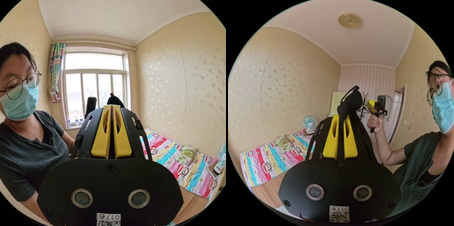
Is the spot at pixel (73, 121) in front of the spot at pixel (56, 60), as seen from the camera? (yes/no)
no
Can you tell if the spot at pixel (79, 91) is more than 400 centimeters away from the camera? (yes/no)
no
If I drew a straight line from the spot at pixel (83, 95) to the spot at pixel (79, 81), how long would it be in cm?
38 centimeters
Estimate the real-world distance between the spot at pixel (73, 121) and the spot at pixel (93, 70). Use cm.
145 centimeters
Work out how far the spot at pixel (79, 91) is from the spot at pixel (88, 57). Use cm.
98 centimeters
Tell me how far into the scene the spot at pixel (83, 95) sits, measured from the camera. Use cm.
183 centimeters
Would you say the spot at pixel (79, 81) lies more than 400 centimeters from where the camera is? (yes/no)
no
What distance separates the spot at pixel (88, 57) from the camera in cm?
173 centimeters
